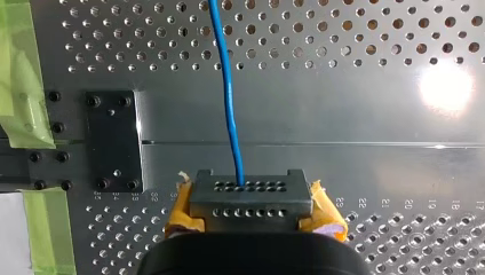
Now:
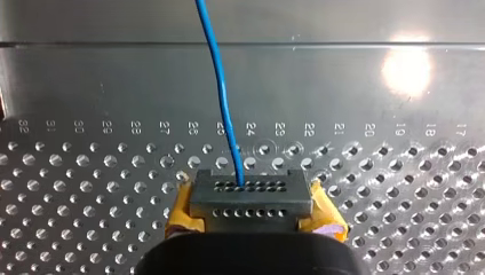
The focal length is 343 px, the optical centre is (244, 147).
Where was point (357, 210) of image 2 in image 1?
[399, 263]
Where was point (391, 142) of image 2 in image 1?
[425, 213]
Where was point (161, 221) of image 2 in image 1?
hidden
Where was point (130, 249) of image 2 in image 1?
out of view
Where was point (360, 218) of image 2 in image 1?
[402, 269]
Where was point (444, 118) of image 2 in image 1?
[466, 196]
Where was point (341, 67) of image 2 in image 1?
[385, 158]
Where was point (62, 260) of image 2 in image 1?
out of view
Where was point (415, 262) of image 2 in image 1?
out of view
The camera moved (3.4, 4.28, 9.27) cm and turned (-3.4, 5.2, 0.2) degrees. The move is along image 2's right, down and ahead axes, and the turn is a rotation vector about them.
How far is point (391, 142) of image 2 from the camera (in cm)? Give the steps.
In image 1: (425, 213)
Lens distortion: small
Corrected for the turn = (425, 213) rotated by (3.4, -5.2, -0.2) degrees = (386, 189)
Disparity in y = 189 - 142 = 47 px
Pixels from centre = 189 - 147 = 42 px
Depth = (focal length * move down - pixels from centre * move ahead) / disparity = (343 * 4.28 - 42 * 9.27) / 47 = (1468.04 - 389.34) / 47 = 1078.7 / 47 = 23.0 cm
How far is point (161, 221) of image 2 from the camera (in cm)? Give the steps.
In image 1: hidden, so can't triangulate
Depth ~ 25.8 cm
